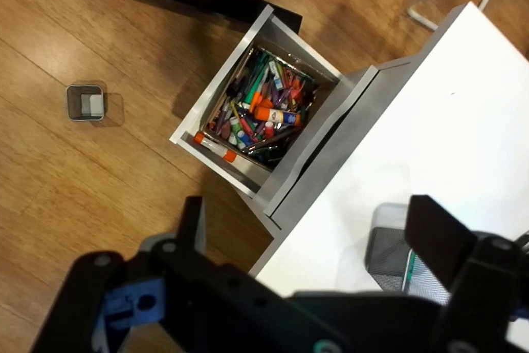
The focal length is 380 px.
estimated width of the top drawer: 0.237 m.
